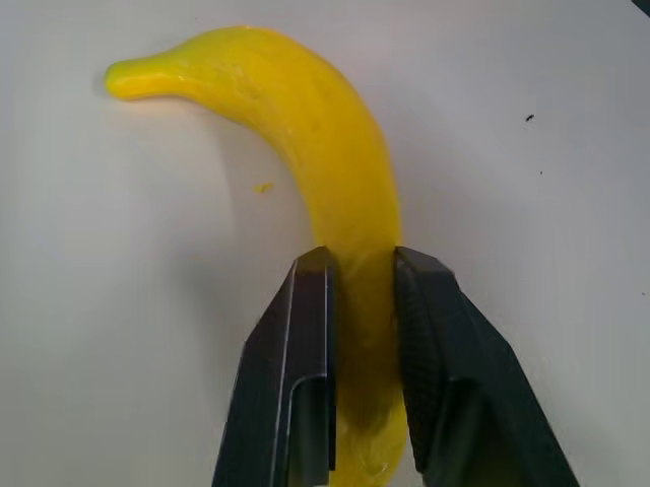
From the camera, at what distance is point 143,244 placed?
0.399 ft

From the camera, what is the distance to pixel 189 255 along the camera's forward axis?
0.121 meters

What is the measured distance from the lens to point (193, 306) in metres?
0.113

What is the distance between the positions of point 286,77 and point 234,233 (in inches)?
1.92

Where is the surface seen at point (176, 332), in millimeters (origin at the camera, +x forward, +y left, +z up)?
(109, 39, -24)

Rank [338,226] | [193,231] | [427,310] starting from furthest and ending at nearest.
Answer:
[193,231]
[338,226]
[427,310]

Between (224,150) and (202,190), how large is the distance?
1.8cm

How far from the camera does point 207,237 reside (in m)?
0.124

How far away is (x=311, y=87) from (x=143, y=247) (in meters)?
0.068

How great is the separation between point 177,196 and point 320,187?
0.192ft

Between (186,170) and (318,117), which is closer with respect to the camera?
(318,117)

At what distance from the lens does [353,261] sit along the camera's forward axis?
0.088 m

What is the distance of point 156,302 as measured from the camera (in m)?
0.113

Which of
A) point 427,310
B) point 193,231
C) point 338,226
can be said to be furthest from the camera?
point 193,231

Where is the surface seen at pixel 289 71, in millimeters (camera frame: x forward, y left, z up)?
(107, 8, 46)

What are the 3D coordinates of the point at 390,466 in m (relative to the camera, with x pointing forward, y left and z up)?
(0.085, -0.015, -0.048)

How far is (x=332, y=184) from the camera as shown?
0.309ft

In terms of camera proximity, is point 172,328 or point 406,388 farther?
point 172,328

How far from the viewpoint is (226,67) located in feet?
0.373

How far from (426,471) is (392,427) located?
0.054ft

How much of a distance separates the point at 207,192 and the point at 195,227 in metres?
0.014

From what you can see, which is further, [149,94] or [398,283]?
[149,94]

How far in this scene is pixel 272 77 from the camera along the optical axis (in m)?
0.107
